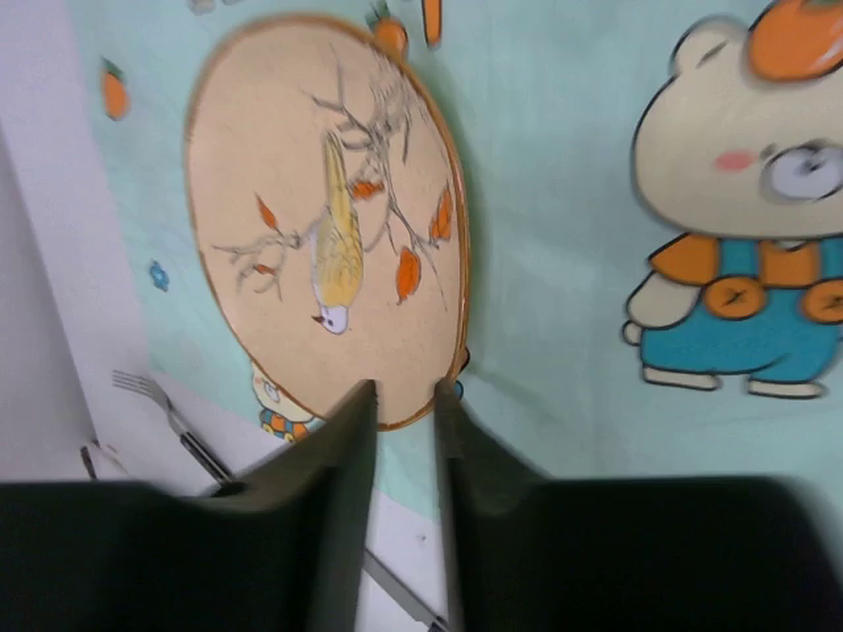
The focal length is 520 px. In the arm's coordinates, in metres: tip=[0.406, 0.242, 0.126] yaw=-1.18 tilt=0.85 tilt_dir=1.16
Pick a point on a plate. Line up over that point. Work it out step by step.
Plate: pixel (323, 171)
Spot straight below the gripper: (536, 318)
Offset right in the picture ≈ -0.110 m
Offset up in the picture ≈ 0.056 m
Picture right, in the arm's axes = (cos(yaw), sin(yaw)) = (cos(-1.18), sin(-1.18)) = (0.381, -0.925)
Picture up, in the arm's axes = (-sin(yaw), cos(yaw)) = (0.925, 0.381)
Move = offset right × picture right + offset up × picture up = -0.110 × (0.381, -0.925) + 0.056 × (0.925, 0.381) = (0.010, 0.123) m
Target = tip + move = (0.406, 0.242) + (0.010, 0.123) = (0.416, 0.365) m
Length of the move = √(0.010² + 0.123²) = 0.123 m
Lined up already (within 0.02 m)? 0.123 ≥ 0.02, so no
